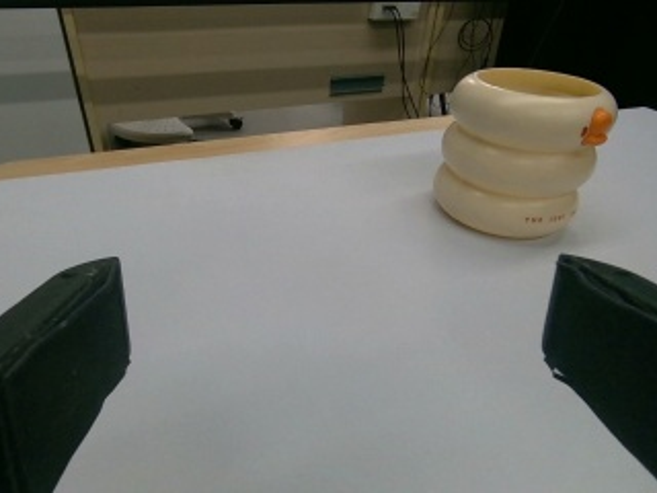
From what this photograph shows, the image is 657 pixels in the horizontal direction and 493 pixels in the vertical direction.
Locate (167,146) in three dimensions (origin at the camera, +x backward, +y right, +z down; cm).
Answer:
(-48.7, -18.2, -11.2)

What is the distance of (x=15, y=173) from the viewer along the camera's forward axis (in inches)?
16.16

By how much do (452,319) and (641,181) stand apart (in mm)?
295

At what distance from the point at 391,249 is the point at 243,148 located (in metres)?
0.253

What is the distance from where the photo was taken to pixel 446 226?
13.38 inches

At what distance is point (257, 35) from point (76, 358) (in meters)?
1.468

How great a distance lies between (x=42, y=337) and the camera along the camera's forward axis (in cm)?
6.1

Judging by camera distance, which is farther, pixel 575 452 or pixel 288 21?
pixel 288 21

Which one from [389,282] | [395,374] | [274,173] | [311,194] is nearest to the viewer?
[395,374]

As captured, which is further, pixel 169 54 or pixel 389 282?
pixel 169 54

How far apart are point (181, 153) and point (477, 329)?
360 mm

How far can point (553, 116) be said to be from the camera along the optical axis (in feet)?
0.908

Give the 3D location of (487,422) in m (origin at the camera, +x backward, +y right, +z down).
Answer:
(-0.201, 0.069, 0.077)

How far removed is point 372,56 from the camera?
1556mm

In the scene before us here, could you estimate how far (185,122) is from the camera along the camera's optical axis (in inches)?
77.46

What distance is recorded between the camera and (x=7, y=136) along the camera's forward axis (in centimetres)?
118.9

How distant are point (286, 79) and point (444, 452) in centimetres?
146.1

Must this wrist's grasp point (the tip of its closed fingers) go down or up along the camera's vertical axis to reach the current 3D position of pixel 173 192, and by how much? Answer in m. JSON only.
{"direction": "up", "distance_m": 0.052}

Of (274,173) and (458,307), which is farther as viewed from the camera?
(274,173)

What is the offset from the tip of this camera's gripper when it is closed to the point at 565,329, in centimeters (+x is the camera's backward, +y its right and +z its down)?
(2.5, 4.6, 0.8)

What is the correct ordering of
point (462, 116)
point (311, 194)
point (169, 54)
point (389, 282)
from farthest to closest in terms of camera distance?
point (169, 54), point (311, 194), point (462, 116), point (389, 282)

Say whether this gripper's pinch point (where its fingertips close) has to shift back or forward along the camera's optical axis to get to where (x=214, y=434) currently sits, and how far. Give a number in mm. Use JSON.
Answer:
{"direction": "forward", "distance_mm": 68}

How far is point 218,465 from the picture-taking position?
0.562 ft

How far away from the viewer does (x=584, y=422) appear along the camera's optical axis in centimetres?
20.5

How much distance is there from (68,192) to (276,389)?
0.853ft

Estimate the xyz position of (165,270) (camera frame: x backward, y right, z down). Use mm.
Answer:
(-271, -103, 15)

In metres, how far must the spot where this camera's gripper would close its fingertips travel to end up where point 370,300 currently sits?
0.153
